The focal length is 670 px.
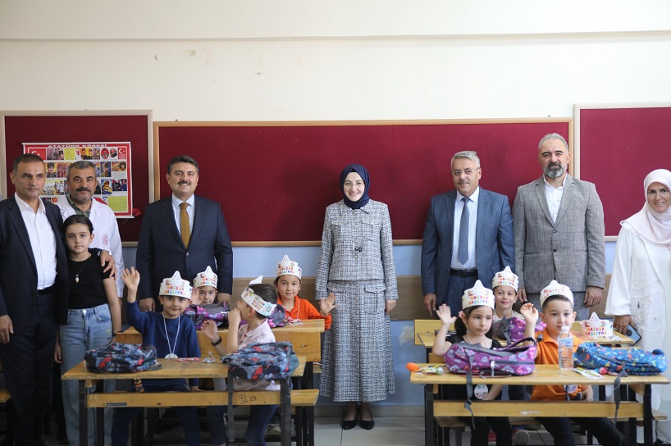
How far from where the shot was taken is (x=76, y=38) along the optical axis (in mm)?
5209

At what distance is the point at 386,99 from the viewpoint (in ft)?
17.1

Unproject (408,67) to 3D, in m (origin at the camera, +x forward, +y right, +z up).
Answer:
(5.20, 0.57, 1.21)

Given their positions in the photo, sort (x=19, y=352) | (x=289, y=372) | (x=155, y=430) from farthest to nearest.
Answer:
(x=155, y=430)
(x=19, y=352)
(x=289, y=372)

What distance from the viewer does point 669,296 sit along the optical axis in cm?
425

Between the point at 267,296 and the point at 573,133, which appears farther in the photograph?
the point at 573,133

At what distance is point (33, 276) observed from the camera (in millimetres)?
4064

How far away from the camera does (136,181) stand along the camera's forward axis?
207 inches

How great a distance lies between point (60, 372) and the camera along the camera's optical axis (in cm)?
480

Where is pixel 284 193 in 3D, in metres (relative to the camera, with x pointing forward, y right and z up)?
(5.27, -0.40, 0.23)

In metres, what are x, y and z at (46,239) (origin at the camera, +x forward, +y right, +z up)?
(4.14, -1.78, -0.10)

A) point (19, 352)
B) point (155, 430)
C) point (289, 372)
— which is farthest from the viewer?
point (155, 430)

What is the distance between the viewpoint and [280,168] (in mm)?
5260

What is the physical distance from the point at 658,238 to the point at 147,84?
389 cm

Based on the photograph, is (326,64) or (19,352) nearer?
(19,352)

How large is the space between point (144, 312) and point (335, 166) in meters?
2.03

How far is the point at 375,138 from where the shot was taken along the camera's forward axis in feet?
17.1

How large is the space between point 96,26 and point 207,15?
860 millimetres

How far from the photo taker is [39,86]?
526 cm

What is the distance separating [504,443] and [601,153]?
2687 mm

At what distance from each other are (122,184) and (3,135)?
0.99 m

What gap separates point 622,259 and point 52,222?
146 inches

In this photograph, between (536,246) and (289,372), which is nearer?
(289,372)
